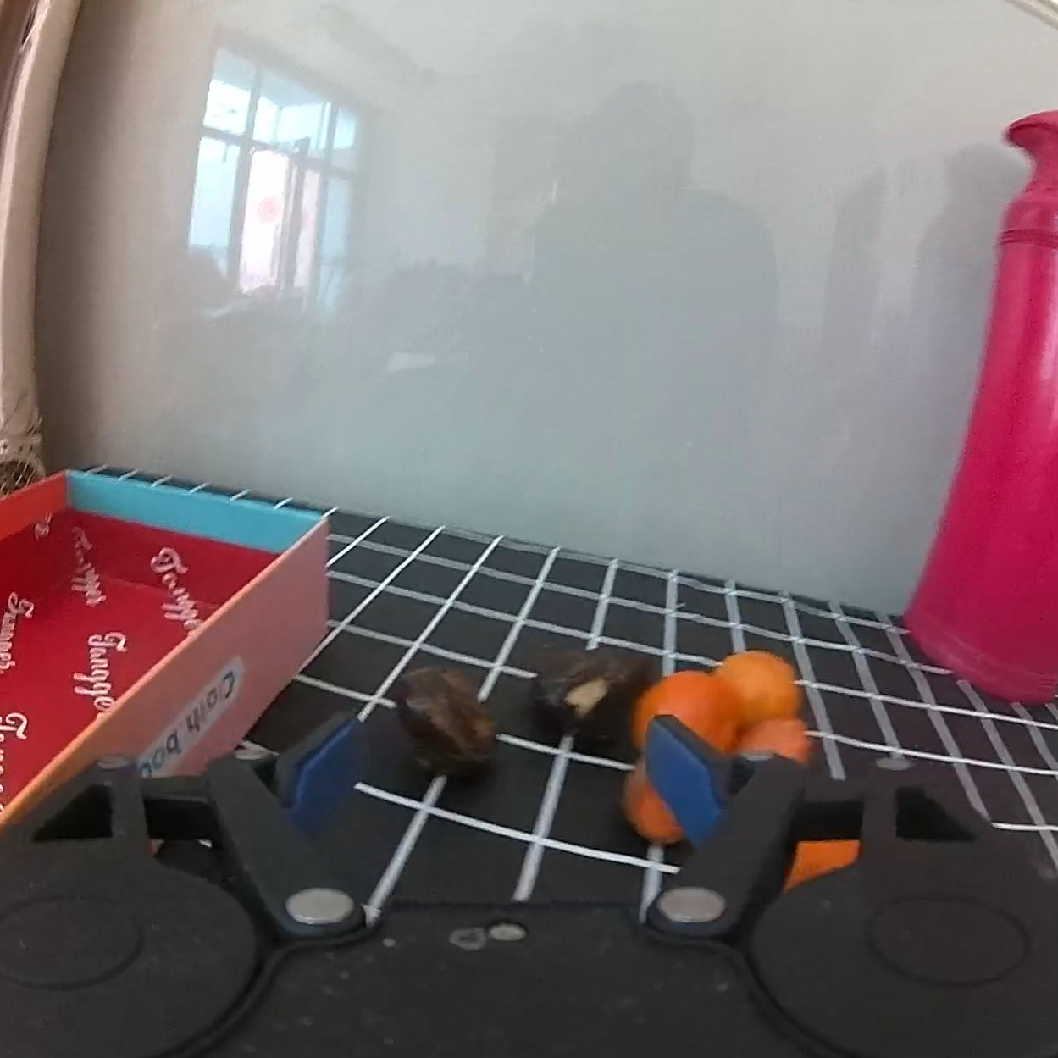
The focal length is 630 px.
To get to the tall pink thermos jug in this view, which way must the box near <88, 617> slide, left or right? Answer: right
Versus the dark brown wrinkled fruit near <445, 720>, is the box near <88, 617> further right or further left in the image? Answer: left
Considering the gripper fingers open to 0.05 metres, is the dark brown wrinkled fruit near <445, 720> narrow enough to fit between them? (yes/no) Answer: yes
For moving the dark brown wrinkled fruit near <445, 720> to the tall pink thermos jug, state the direction in the image: up or down. Answer: up
